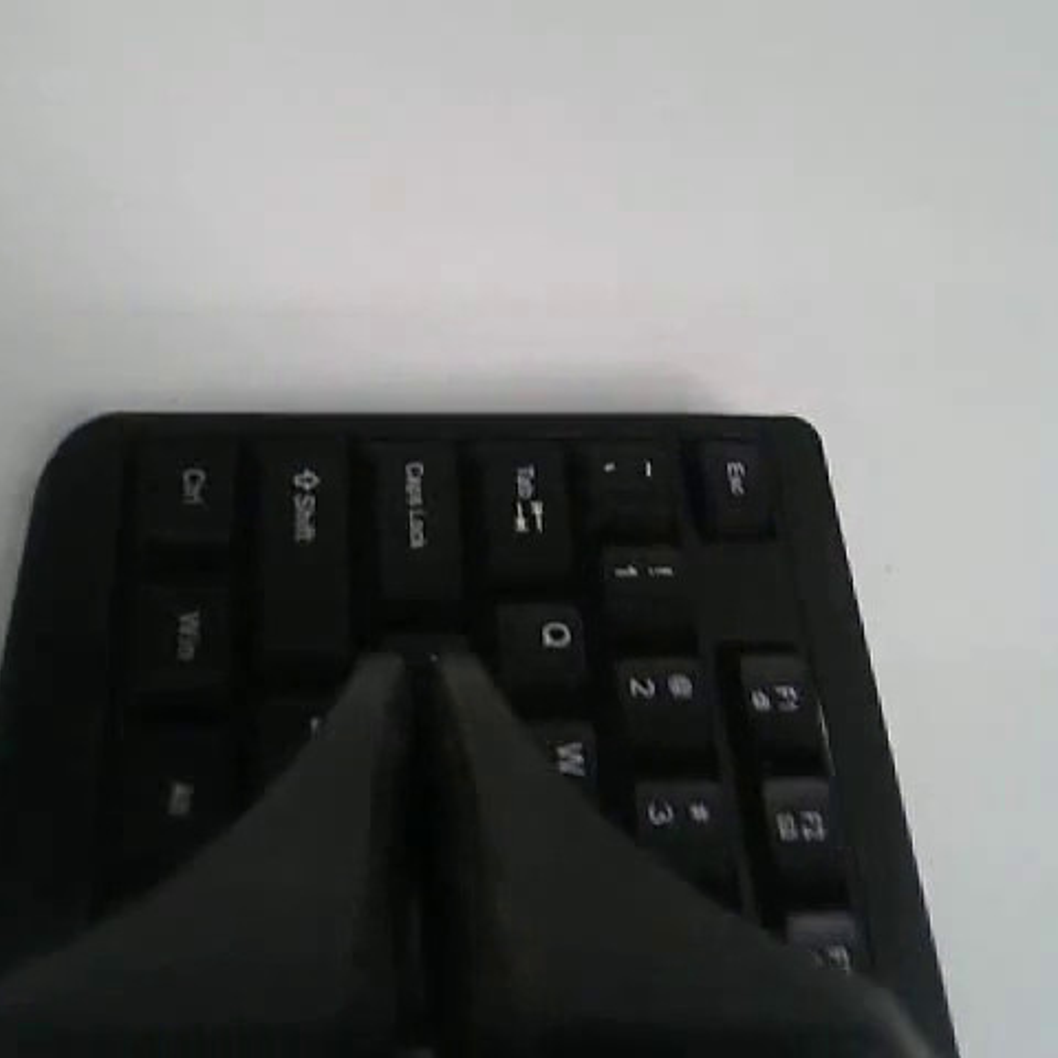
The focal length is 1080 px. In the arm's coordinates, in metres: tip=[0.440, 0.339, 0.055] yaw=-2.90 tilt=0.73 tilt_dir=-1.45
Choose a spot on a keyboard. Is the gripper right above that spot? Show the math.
Keyboard: at (642, 574)
Going straight down, the gripper lands at: (359, 828)
Offset right in the picture: about 0.044 m
Offset up in the picture: about 0.042 m
Picture right, in the arm's axes = (cos(yaw), sin(yaw)) = (cos(-2.90), sin(-2.90)) = (-0.971, -0.239)
Picture up, in the arm's axes = (-sin(yaw), cos(yaw)) = (0.239, -0.971)
Move = offset right * picture right + offset up * picture up = 0.044 * (-0.971, -0.239) + 0.042 * (0.239, -0.971) = (-0.033, -0.051) m
Goal = tip + move = (0.440, 0.339) + (-0.033, -0.051) = (0.407, 0.288) m
Length of the move = sqrt((-0.033)^2 + (-0.051)^2) = 0.061 m
Lined up (within 0.02 m)? 0.061 >= 0.02, so no
